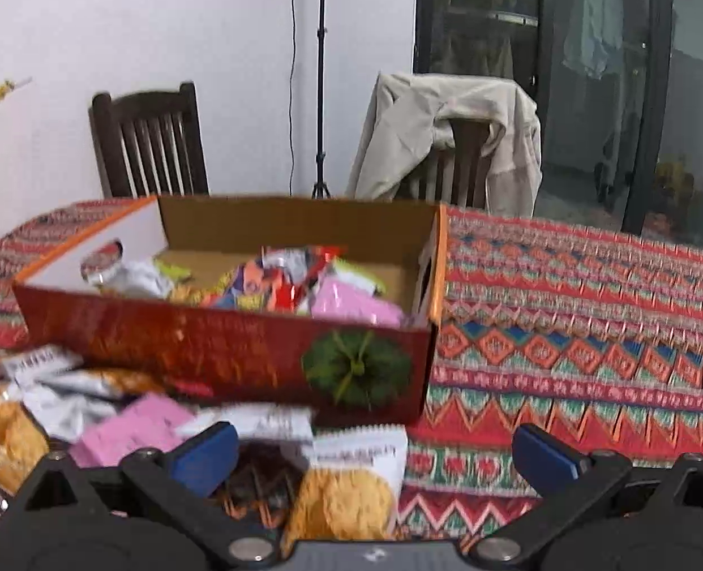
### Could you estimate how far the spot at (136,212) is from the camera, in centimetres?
40.8 centimetres.

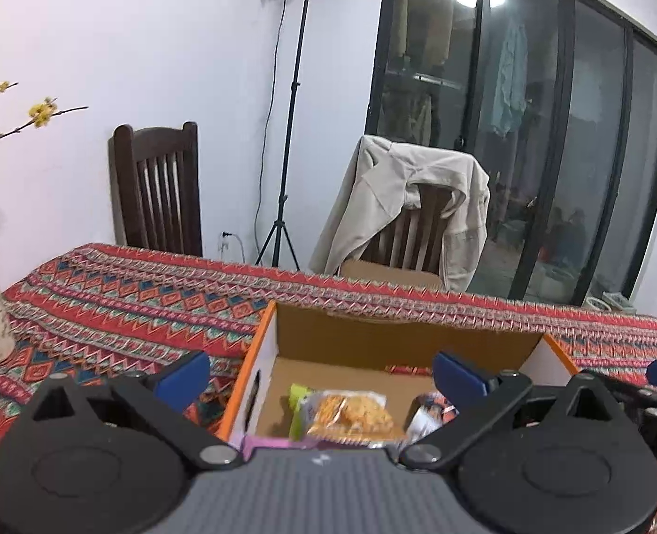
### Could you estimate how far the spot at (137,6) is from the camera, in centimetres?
51.9 centimetres.

